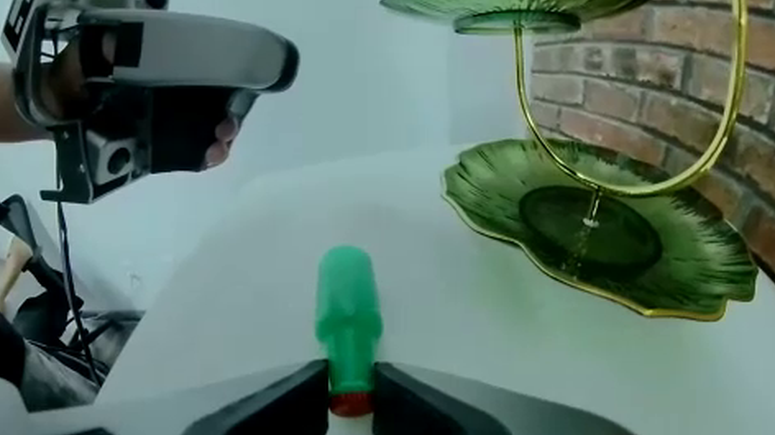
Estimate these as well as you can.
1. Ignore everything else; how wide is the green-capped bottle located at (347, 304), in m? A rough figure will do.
0.03 m
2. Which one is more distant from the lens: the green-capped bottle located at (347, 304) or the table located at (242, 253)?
the table
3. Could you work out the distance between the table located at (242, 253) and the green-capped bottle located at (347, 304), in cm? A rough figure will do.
16 cm
